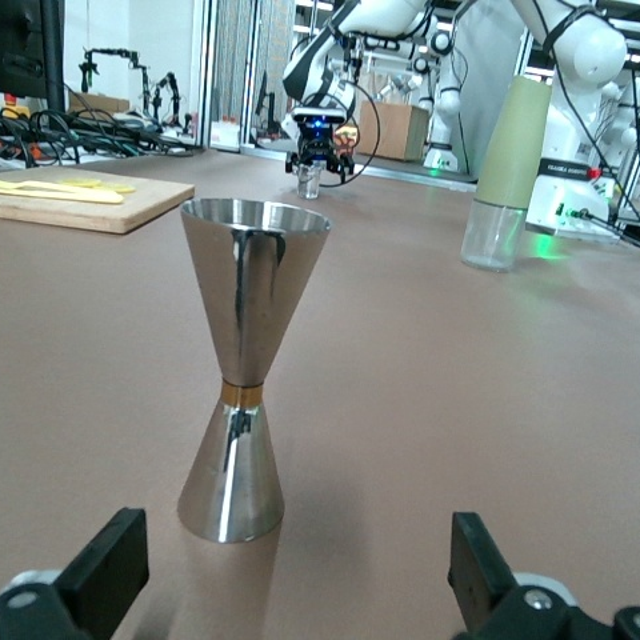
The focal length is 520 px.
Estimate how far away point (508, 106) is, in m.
0.633
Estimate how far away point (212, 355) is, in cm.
32.2
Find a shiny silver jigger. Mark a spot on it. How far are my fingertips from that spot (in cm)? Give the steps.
Where the fingertips would meet: pixel (301, 520), depth ~ 16.4 cm
Shiny silver jigger: pixel (254, 250), depth ~ 14.4 cm
Forward = object depth - fingertip depth = 14.4 - 16.4 = -2.0 cm
Right of the fingertips ~ -1.2 cm
Down from the fingertips ~ -8.3 cm
Total distance = sqrt(forward**2 + right**2 + down**2) = sqrt((-2.0)**2 + (-1.2)**2 + (-8.3)**2) = 8.6 cm
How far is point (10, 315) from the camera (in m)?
0.332
